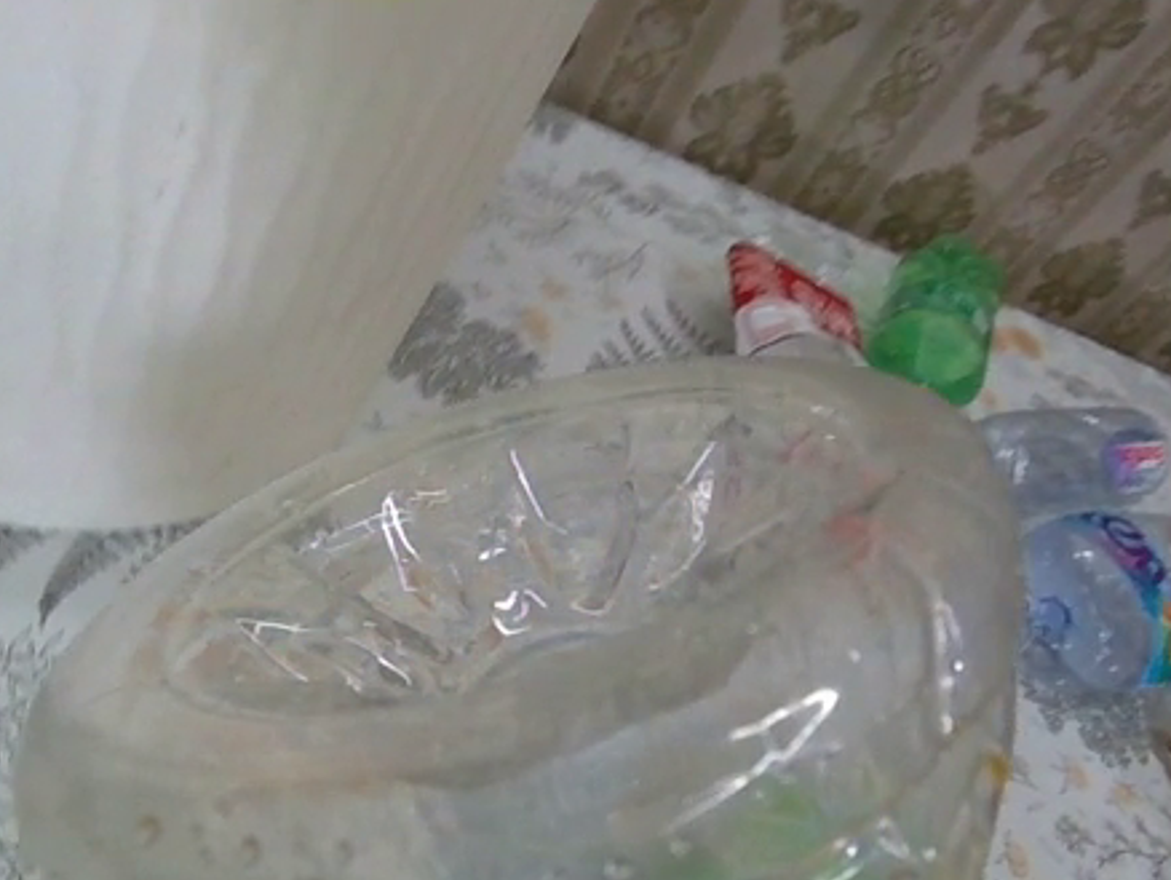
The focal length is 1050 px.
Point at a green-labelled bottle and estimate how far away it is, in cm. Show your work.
Pixel: (931, 333)
Edges: (887, 289), (990, 335)
Span in the image = sqrt((990 - 887)^2 + (335 - 289)^2) = 113 px
Actual span ≈ 5.9 cm
Distance from the camera = focal length * actual span / span in the image = 1050 * 5.9 / 113 = 54.8 cm
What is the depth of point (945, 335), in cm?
51.3
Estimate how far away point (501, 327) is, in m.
0.44
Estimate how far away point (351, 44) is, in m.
0.18
